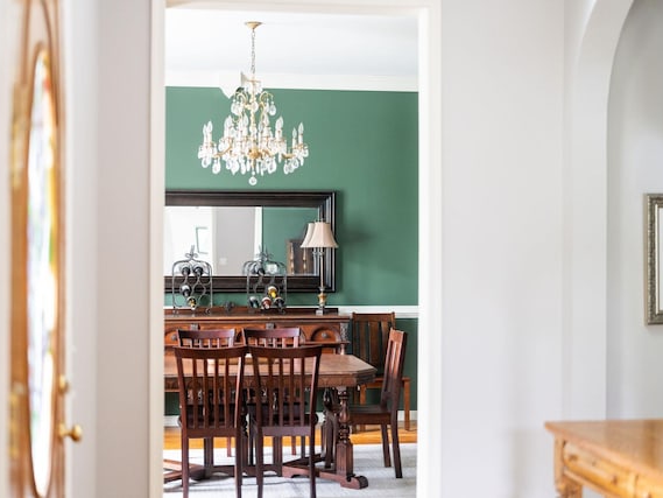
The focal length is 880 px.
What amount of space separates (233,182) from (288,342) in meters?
1.62

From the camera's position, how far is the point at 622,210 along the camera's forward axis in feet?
12.7

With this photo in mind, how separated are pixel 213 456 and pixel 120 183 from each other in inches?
133

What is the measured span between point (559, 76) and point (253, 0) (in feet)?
4.34

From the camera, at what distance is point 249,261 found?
7739 millimetres

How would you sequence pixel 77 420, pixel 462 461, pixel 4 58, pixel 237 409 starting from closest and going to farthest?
pixel 4 58 < pixel 77 420 < pixel 462 461 < pixel 237 409

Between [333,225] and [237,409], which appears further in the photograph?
[333,225]

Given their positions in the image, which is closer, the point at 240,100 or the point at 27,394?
the point at 27,394

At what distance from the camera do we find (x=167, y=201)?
7637 mm

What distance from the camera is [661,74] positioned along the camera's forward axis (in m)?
3.94

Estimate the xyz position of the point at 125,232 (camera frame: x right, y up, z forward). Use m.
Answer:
(-0.81, 0.06, 3.46)

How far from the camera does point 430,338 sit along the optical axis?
3640 mm

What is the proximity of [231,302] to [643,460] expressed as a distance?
551 centimetres

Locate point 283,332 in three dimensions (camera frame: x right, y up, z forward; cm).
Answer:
(-31, -54, 571)

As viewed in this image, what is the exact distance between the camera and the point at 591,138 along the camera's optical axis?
3672 mm

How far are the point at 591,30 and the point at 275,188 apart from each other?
4511mm

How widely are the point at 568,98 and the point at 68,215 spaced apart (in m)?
2.12

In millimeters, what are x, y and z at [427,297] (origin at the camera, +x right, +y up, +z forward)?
(395, -202, 3661)

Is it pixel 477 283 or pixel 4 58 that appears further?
pixel 477 283

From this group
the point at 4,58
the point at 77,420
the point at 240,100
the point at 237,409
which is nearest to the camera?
the point at 4,58

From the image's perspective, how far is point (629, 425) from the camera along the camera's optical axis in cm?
301

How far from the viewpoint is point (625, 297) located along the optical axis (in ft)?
12.7

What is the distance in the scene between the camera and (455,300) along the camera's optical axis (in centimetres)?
365
